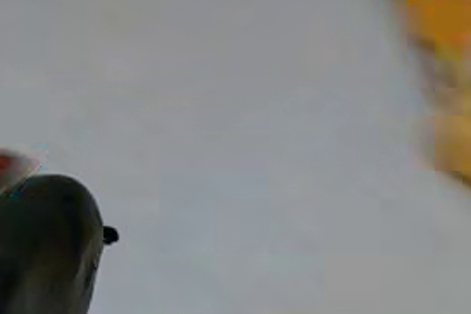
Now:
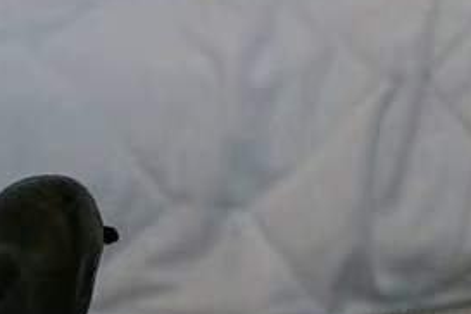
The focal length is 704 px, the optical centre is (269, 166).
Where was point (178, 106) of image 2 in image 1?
out of view
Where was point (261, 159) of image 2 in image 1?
out of view
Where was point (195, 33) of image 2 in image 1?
out of view
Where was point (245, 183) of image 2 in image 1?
out of view
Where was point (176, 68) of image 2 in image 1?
out of view
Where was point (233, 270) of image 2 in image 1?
out of view
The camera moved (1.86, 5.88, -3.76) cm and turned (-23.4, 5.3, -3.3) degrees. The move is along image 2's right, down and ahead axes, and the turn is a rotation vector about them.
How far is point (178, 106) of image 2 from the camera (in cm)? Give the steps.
Same point in image 1: out of view, so can't triangulate
Depth by eye ≈ 32.5 cm
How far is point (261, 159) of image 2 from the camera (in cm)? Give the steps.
Same point in image 1: out of view, so can't triangulate
Depth by eye ≈ 32.8 cm
